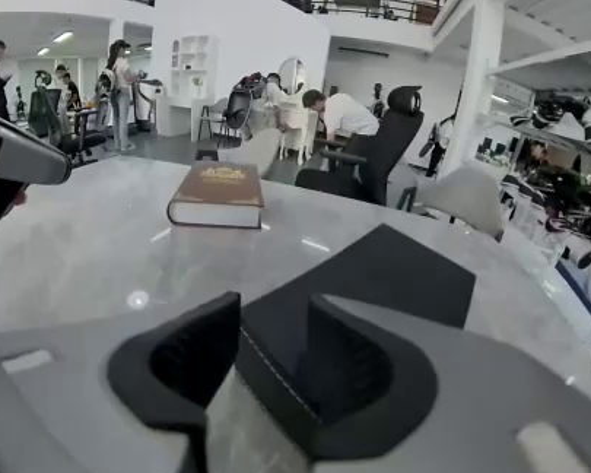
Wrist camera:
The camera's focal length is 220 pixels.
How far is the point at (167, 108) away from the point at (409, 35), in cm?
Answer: ~490.9 cm.
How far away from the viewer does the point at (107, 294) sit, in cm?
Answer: ~21.8 cm.
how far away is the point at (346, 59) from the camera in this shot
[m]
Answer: ~3.976 m.
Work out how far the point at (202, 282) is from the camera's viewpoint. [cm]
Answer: ~27.4 cm.
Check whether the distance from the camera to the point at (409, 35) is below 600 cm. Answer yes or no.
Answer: Yes.
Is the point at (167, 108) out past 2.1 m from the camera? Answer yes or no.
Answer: Yes.
